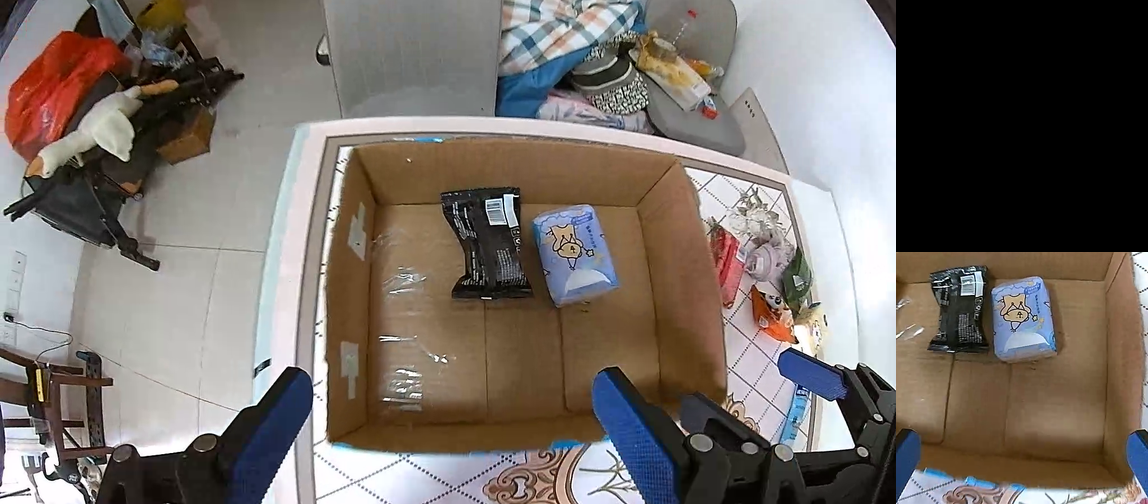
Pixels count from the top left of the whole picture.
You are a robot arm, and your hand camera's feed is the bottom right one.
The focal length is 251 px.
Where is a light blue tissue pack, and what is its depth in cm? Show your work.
Position in the image: (1025, 320)
Edges: (992, 323), (1051, 315)
Apparent span = √((1051 − 992)² + (323 − 315)²) = 60 px
Actual span ≈ 7.1 cm
Depth = focal length × actual span ÷ apparent span = 251 × 7.1 ÷ 60 = 29.7 cm
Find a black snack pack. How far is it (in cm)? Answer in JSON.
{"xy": [960, 312], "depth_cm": 30.8}
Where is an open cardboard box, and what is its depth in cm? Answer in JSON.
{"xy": [1122, 336], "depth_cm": 23.7}
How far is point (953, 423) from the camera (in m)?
0.30
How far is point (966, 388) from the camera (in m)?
0.31
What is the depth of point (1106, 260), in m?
0.27
